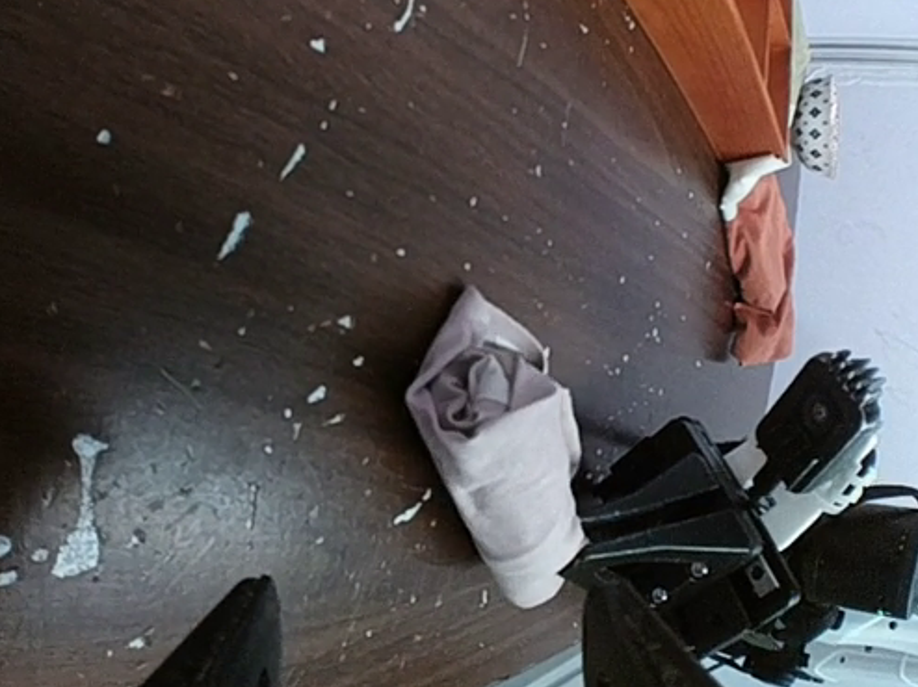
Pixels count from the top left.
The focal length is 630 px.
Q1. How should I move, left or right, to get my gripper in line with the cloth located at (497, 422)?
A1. right

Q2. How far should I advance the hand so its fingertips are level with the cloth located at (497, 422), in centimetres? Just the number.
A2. 7.6

